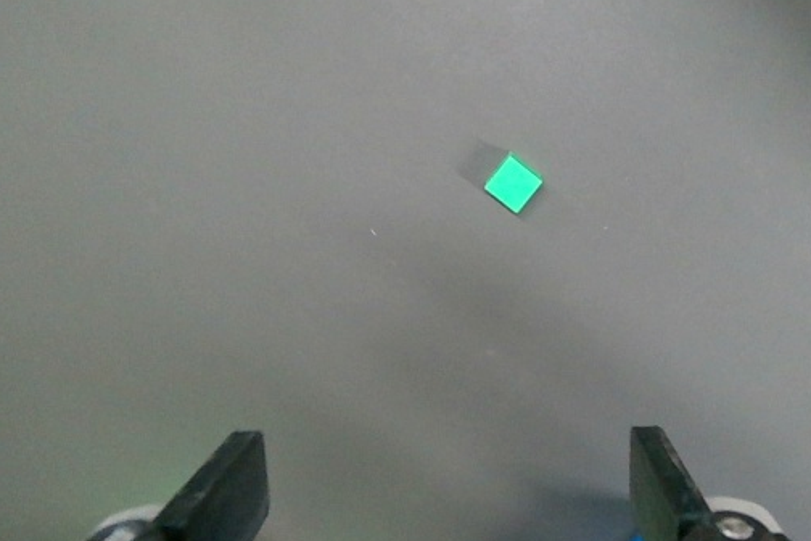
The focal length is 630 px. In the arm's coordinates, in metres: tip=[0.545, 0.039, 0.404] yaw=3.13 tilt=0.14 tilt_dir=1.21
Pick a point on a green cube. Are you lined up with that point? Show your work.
Green cube: at (514, 182)
Going straight down, the gripper lands at: (498, 205)
Error right in the image ≈ 0.014 m
Error up in the image ≈ 0.025 m
Image right, in the arm's axes = (cos(yaw), sin(yaw)) = (cos(3.13), sin(3.13)) = (-1.000, 0.012)
Image up, in the arm's axes = (-sin(yaw), cos(yaw)) = (-0.012, -1.000)
Move = error right × image right + error up × image up = 0.014 × (-1.000, 0.012) + 0.025 × (-0.012, -1.000) = (-0.014, -0.025) m
Target = tip + move = (0.545, 0.039) + (-0.014, -0.025) = (0.531, 0.014) m
Distance to move = √((-0.014)² + (-0.025)²) = 0.029 m
Lined up (within 0.02 m)? 0.029 ≥ 0.02, so no
